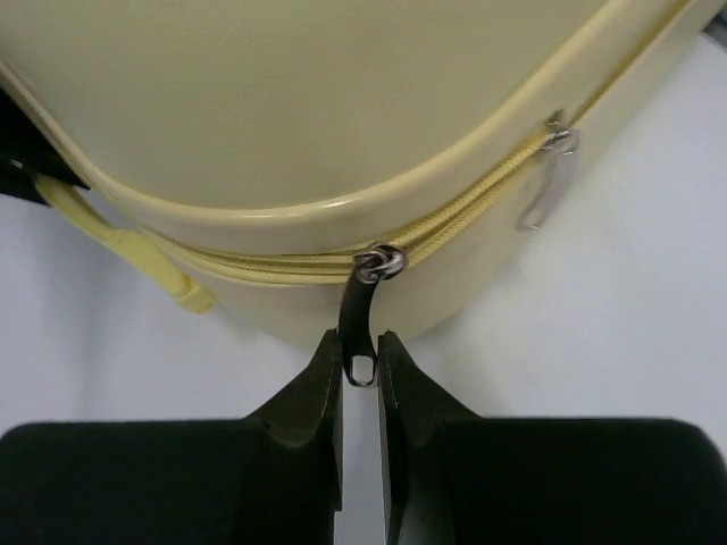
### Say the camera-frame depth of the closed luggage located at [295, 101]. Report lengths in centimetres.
9.2

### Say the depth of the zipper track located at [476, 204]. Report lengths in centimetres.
12.7

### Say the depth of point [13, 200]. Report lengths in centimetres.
34.3

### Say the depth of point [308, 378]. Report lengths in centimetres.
10.0

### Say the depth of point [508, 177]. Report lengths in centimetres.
13.1

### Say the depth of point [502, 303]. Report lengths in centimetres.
23.5

